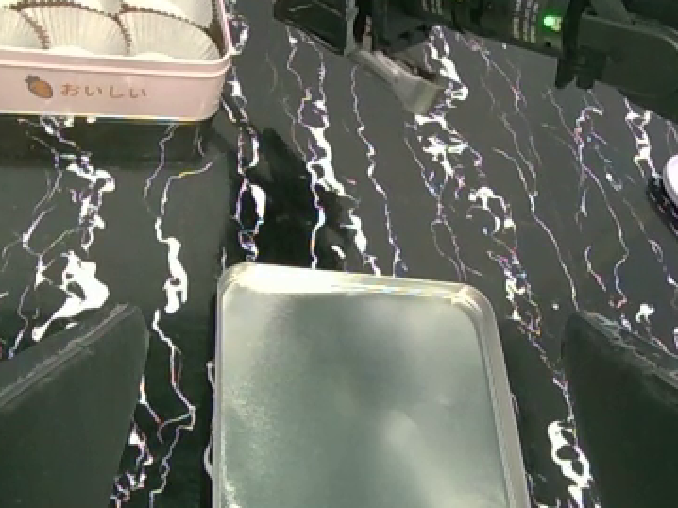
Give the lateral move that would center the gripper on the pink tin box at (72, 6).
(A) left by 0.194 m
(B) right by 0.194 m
A
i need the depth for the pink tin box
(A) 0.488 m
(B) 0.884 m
A
